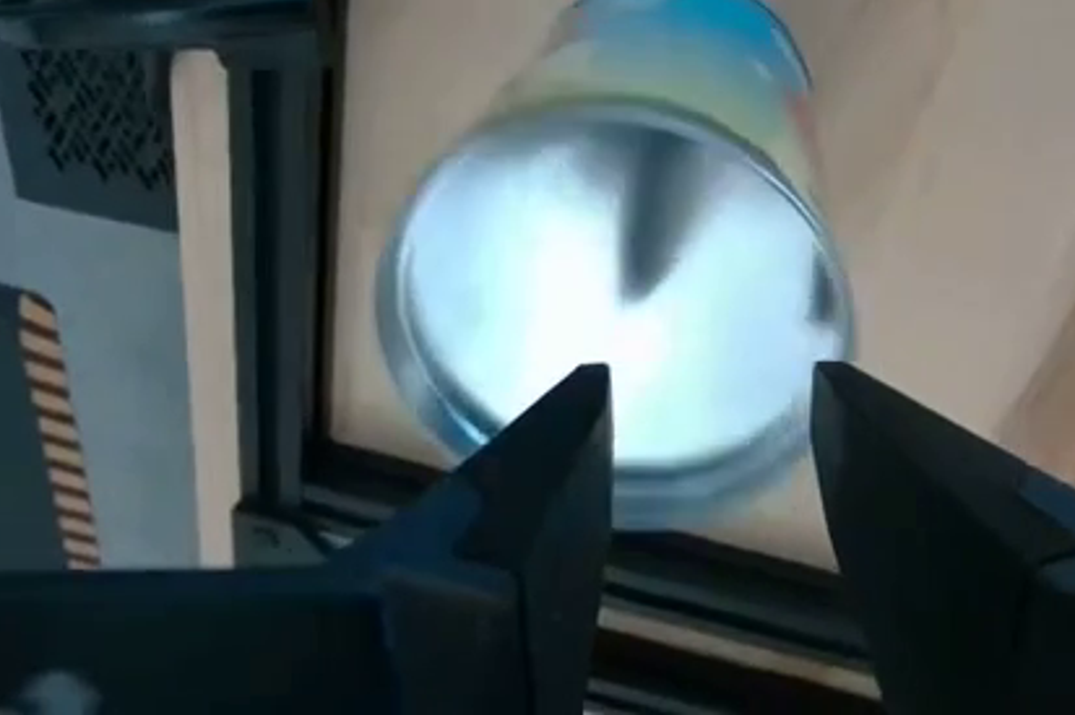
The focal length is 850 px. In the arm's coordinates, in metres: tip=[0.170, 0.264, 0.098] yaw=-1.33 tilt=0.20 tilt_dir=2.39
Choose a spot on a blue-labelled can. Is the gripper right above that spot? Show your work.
Blue-labelled can: at (620, 300)
Where the gripper would land: (722, 334)
Offset right in the picture ~ -0.016 m
Offset up in the picture ~ 0.004 m
Picture right, in the arm's axes = (cos(yaw), sin(yaw)) = (cos(-1.33), sin(-1.33)) = (0.238, -0.971)
Picture up, in the arm's axes = (-sin(yaw), cos(yaw)) = (0.971, 0.238)
Move = offset right * picture right + offset up * picture up = -0.016 * (0.238, -0.971) + 0.004 * (0.971, 0.238) = (0.000, 0.016) m
New position = tip + move = (0.170, 0.264) + (0.000, 0.016) = (0.170, 0.280) m
Distance to move = sqrt(0.000**2 + 0.016**2) = 0.016 m
Lined up (within 0.02 m)? 0.016 < 0.02, so yes
